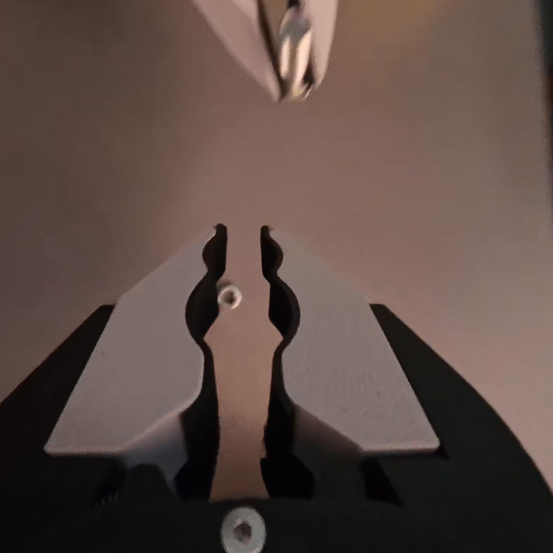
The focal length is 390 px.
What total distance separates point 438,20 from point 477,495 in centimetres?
38.2

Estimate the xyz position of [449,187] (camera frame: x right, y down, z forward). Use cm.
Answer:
(13.8, -7.4, 32.2)

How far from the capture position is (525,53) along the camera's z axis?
13.63 inches

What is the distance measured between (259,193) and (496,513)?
0.825 ft

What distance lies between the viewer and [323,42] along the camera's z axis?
123 mm

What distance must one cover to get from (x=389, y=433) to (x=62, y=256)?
9.91 inches

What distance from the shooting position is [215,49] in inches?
11.25

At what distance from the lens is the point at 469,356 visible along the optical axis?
31.6 cm

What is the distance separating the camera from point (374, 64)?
0.314m

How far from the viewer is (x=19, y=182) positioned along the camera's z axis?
25.0cm

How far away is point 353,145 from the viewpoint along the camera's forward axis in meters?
0.306

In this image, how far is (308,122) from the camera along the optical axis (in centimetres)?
29.9

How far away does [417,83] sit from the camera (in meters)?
0.321

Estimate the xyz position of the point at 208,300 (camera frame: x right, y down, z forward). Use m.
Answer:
(-0.019, 0.006, 0.104)

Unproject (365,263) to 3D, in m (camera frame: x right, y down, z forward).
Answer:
(0.067, -0.012, 0.302)
